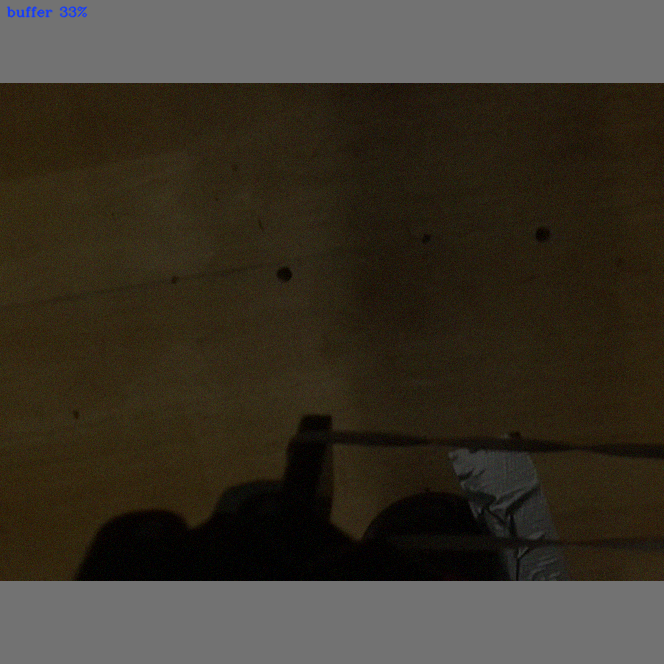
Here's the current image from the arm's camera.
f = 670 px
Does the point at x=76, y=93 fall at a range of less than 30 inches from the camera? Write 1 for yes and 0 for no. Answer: 1
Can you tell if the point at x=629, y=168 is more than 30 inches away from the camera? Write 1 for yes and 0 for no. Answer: 0
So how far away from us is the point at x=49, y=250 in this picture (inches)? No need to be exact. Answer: 17 inches
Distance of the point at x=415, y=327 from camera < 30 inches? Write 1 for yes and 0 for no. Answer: 1
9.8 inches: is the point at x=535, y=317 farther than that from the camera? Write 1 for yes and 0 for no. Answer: 1
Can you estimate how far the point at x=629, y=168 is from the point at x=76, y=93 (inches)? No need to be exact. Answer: 13 inches
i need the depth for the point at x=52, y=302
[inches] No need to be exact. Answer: 17 inches
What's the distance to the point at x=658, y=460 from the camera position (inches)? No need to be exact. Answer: 16 inches
